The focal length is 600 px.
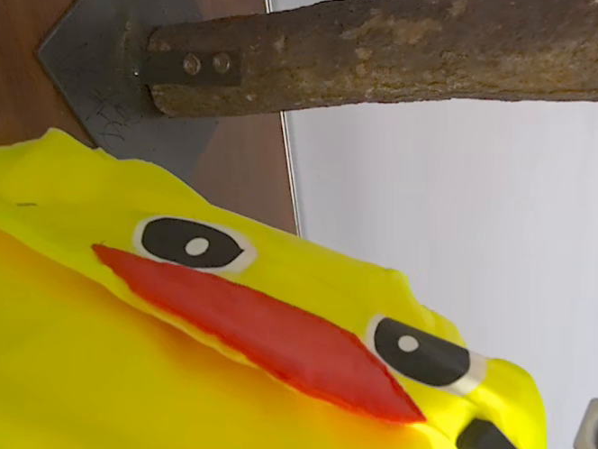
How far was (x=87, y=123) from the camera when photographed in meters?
0.36

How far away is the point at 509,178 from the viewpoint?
0.57 metres

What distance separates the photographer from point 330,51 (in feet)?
1.08

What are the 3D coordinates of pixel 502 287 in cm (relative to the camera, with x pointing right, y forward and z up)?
(21.6, 62.5, -6.2)

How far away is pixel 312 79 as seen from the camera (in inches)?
13.49

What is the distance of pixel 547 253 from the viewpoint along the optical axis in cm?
58.6

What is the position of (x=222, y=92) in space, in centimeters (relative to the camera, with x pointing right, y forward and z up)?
(-4.5, 37.4, 7.6)

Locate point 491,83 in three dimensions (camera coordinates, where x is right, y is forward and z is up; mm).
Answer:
(99, 301, 67)

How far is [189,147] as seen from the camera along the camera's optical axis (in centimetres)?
45.2

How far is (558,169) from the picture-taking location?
0.55m

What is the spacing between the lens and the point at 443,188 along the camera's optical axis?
23.78 inches

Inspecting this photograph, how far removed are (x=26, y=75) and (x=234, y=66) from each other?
0.11 metres

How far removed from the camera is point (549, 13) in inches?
10.95
